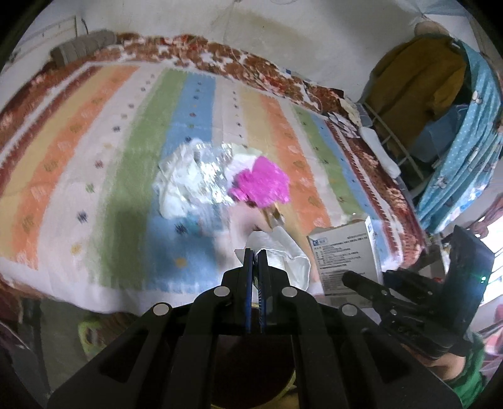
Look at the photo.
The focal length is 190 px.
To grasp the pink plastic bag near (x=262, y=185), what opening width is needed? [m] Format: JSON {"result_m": 0.102}
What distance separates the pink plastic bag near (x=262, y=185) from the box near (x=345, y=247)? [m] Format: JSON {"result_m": 0.215}
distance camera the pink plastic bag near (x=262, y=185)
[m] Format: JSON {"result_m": 0.362}
